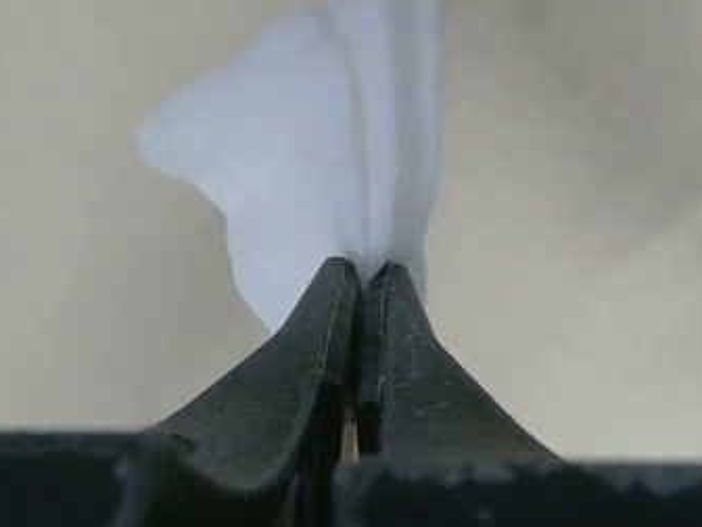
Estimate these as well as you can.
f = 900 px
How much farther off is point 51,151 than point 352,262? Give it in millimeters. No need to be exact.

143

Point 389,139 and point 51,254: which is further from the camera?

point 51,254

hey which is further back, point 362,429 or point 535,293

point 535,293

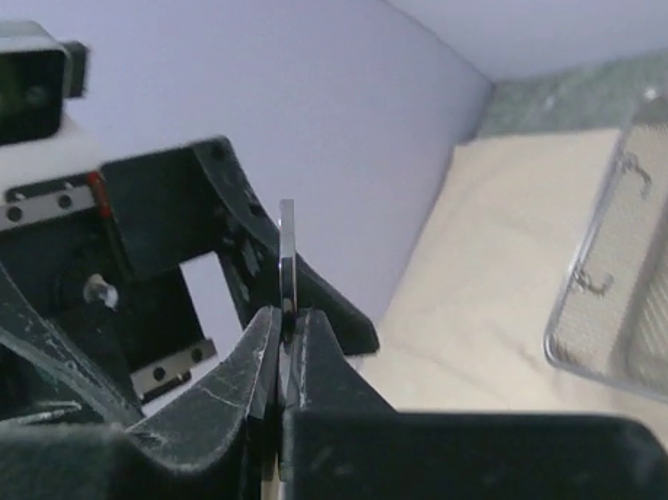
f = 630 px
Point 406,487 and point 9,163: which is further from the camera?

point 9,163

hey which is further back, point 574,292 or point 491,321

point 491,321

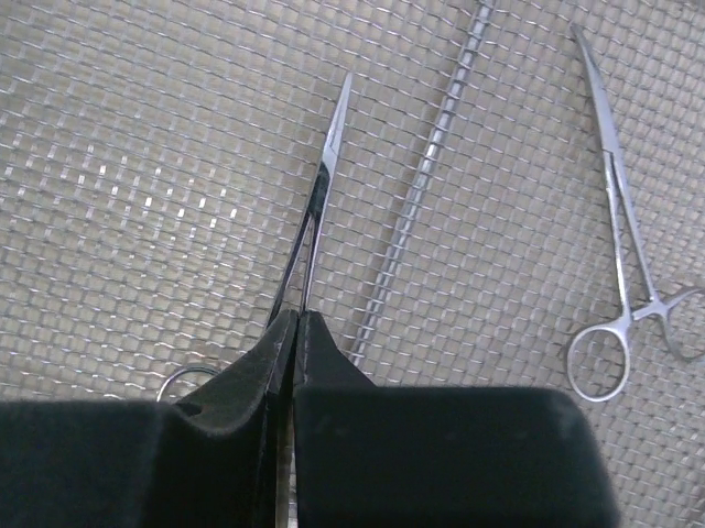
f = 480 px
Point 423,279 and point 639,439: which is further from the camera?

point 639,439

